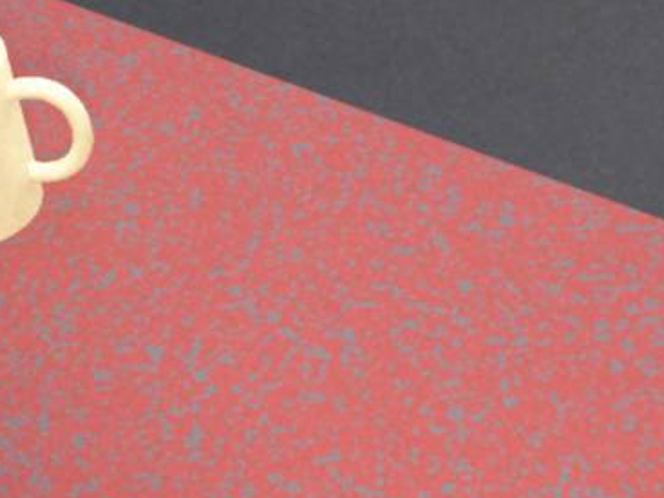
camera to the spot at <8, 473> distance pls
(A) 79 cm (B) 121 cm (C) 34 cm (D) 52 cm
A
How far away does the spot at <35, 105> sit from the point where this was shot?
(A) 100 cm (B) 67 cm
A
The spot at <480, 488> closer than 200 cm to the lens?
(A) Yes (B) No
A
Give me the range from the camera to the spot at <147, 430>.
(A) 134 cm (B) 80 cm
B
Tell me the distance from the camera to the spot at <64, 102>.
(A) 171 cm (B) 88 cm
B
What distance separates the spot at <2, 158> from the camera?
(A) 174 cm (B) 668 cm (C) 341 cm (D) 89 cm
D
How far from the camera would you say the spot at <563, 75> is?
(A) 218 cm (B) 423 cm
A
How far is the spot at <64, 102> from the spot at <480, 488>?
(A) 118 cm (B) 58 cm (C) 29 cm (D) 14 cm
C
